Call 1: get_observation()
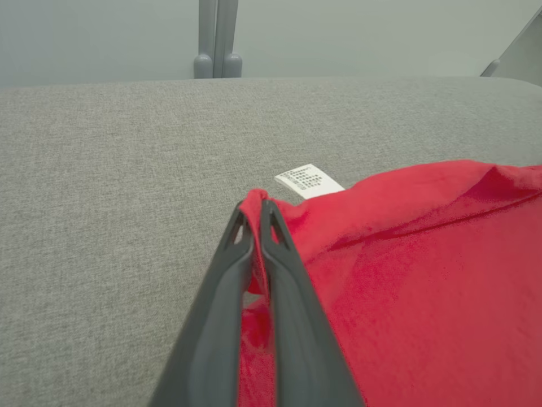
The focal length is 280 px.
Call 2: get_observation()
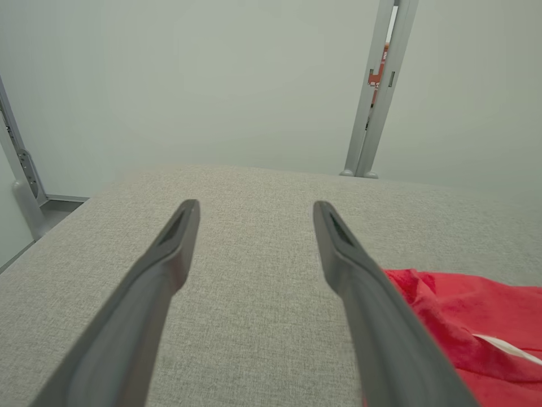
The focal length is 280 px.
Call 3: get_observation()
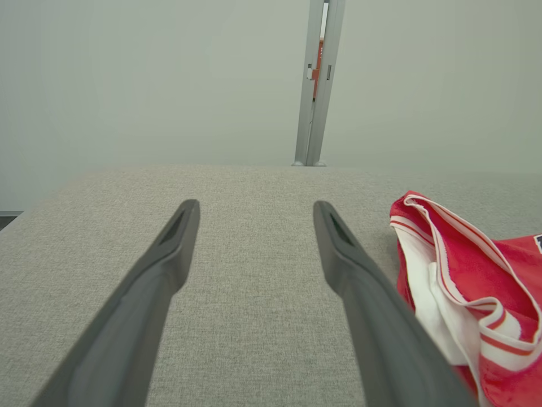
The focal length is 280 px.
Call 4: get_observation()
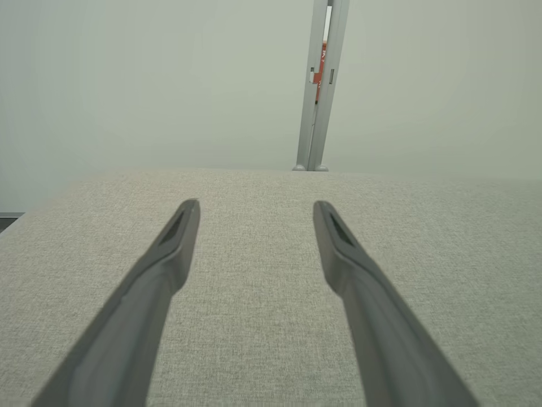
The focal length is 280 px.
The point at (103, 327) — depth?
5.5 cm.
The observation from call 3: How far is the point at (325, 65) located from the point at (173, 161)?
48.2 cm.
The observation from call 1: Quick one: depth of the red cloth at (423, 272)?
18.3 cm.
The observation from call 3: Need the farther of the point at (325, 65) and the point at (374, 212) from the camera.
The point at (325, 65).
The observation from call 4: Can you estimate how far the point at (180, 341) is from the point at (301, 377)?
9.0 cm.
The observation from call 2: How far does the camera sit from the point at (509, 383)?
18.6 cm.
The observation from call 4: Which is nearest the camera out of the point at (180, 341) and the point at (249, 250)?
The point at (180, 341).
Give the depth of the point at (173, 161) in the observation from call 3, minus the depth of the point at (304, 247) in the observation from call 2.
48.4 cm.
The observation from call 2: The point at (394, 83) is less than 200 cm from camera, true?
Yes.
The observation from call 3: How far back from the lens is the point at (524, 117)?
81.8 cm.
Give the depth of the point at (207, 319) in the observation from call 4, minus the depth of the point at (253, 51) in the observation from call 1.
-37.5 cm.
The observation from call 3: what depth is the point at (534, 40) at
70.2 cm.
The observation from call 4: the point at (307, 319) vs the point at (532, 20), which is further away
The point at (532, 20).
